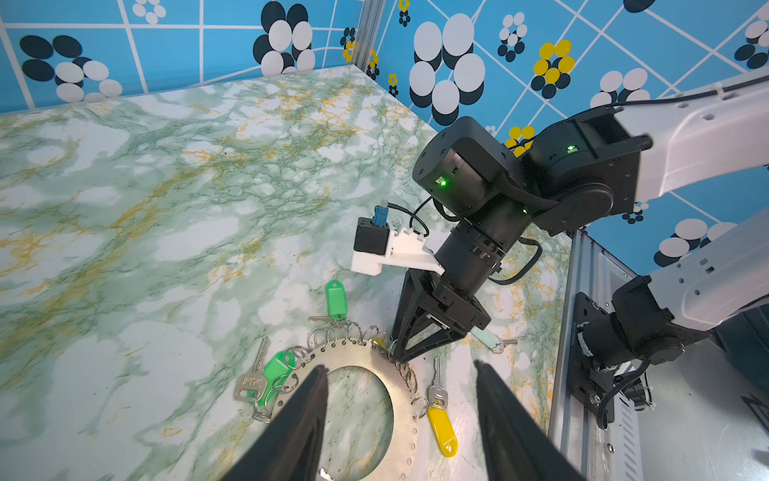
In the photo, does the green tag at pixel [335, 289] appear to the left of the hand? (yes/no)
yes
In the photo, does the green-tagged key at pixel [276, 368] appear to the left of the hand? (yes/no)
yes
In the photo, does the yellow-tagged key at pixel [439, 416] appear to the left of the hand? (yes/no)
no
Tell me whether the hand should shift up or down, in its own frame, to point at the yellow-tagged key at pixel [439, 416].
down
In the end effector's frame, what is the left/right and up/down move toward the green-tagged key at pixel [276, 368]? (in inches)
left 4.7 inches / down 5.8 inches
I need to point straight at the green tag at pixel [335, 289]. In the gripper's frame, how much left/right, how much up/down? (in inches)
left 3.0 inches / down 5.0 inches
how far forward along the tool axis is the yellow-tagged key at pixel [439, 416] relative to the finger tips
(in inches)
~4.3 inches
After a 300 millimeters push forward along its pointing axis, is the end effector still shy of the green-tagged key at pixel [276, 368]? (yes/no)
no
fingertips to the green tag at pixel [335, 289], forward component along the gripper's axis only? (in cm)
~20.0 centimeters
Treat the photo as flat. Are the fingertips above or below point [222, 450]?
above
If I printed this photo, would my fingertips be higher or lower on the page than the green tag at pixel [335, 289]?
lower
